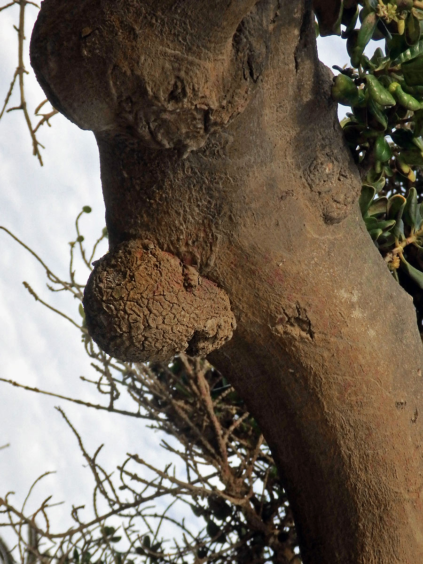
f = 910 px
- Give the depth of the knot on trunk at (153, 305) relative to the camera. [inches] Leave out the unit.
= 28.3
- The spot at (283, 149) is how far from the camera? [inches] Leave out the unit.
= 29.3
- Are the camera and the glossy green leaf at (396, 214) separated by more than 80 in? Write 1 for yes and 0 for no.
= 0
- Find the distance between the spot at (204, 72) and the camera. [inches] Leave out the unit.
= 26.1
